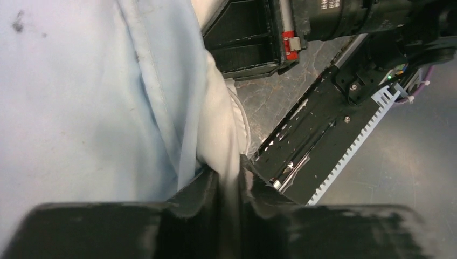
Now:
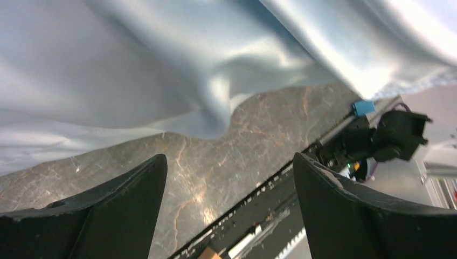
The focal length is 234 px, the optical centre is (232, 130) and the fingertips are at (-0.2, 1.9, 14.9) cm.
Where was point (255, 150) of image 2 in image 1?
[249, 106]
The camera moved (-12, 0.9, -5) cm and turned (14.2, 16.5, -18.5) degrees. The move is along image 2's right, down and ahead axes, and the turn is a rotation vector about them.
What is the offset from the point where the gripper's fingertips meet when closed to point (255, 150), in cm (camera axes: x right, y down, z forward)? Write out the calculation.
In image 1: (249, 106)
Lens distortion: small
With the camera's turn undone = (249, 106) rotated by (-14.2, -16.5, 18.5) degrees = (179, 159)
Parallax in x = 179 - 255 = -76 px
Pixels from centre = 179 - 232 = -53 px
Depth = (focal length × move right - pixels from centre × move ahead) / parallax = (234 × (-12) - (-53) × (-5)) / (-76) = (-2808 - 265) / (-76) = -3073 / (-76) = 40.4 cm
Right of the camera = (x - centre x) × depth / focal length = (255 - 232) × 40.4 / 234 = 4.0 cm
Down from the camera = (y - centre y) × depth / focal length = (150 - 130) × 40.4 / 234 = 3.5 cm
From the fingertips = (right, down, depth) - fingertips = (4.0, 3.5, 40.4) - (-0.2, 1.9, 14.9) = (4.2, 1.6, 25.5) cm
Between the fingers? no
